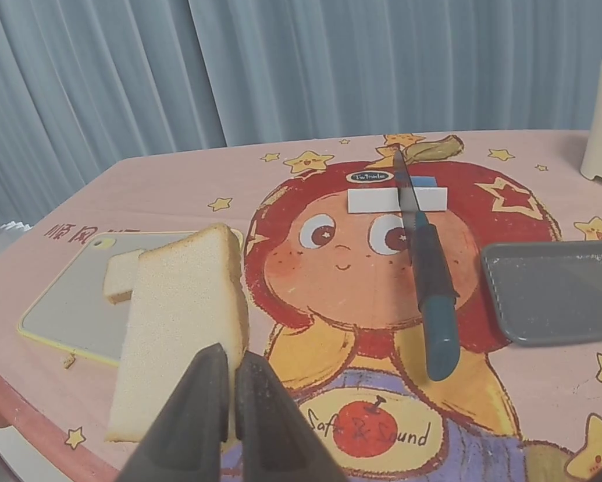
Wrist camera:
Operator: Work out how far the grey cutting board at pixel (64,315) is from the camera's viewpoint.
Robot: 11.0 inches
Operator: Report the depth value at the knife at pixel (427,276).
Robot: 8.1 inches
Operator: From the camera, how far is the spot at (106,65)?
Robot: 40.0 inches
